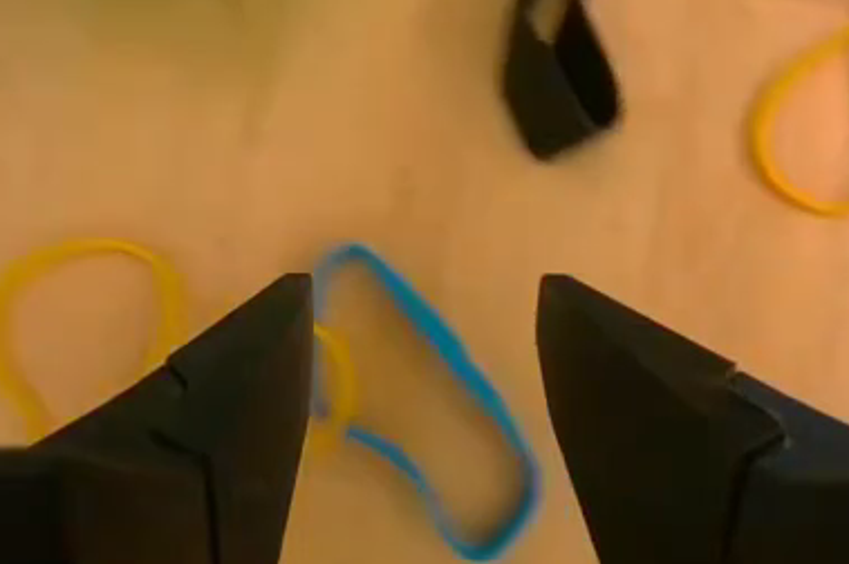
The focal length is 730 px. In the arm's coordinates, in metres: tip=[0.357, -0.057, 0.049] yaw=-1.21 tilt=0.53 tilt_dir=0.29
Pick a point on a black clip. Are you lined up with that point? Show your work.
Black clip: at (556, 39)
Where the gripper would land: (391, 310)
Offset right in the picture ≈ 0.037 m
Offset up in the picture ≈ 0.060 m
Picture right, in the arm's axes = (cos(yaw), sin(yaw)) = (cos(-1.21), sin(-1.21)) = (0.353, -0.936)
Picture up, in the arm's axes = (-sin(yaw), cos(yaw)) = (0.936, 0.353)
Move = offset right * picture right + offset up * picture up = 0.037 * (0.353, -0.936) + 0.060 * (0.936, 0.353) = (0.069, -0.013) m
New position = tip + move = (0.357, -0.057) + (0.069, -0.013) = (0.426, -0.070) m
Length of the move = sqrt(0.069^2 + (-0.013)^2) = 0.070 m
Lined up (within 0.02 m)? 0.070 >= 0.02, so no
